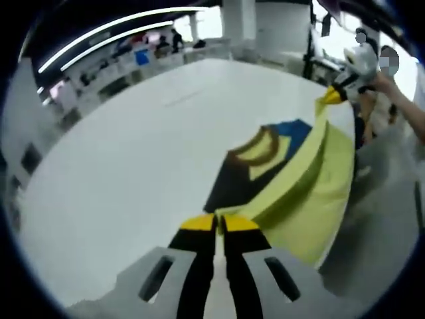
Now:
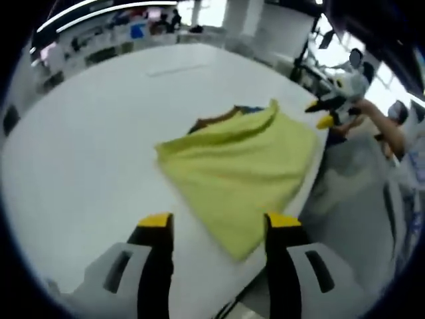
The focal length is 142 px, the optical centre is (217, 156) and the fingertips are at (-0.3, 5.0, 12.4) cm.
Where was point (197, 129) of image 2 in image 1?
[229, 164]
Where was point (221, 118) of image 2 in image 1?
[250, 144]
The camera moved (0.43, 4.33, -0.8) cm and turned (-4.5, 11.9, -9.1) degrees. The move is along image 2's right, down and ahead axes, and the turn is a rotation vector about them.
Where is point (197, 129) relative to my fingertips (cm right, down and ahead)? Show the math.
In image 1: (229, 164)
Lens distortion: small
With the camera's turn undone = (229, 164) rotated by (4.5, -11.9, 9.1) degrees = (199, 152)
Parallax in y = 152 - 129 = 23 px
Pixels from centre = 152 - 156 = -4 px
Depth = (focal length * move down - pixels from centre * move ahead) / parallax = (142 * 4.33 - (-4) * (-0.8)) / 23 = (614.86 - 3.2) / 23 = 611.66 / 23 = 26.6 cm
Right of the camera = (x - centre x) * depth / focal length = (197 - 217) * 26.6 / 142 = -3.7 cm
Down from the camera = (y - centre y) * depth / focal length = (129 - 156) * 26.6 / 142 = -5.1 cm
From the fingertips = (right, down, depth) - fingertips = (-3.7, -5.1, 26.6) - (-0.3, 5.0, 12.4) = (-3.4, -10.1, 14.2) cm
If I closed now, would that point be between the fingertips? no
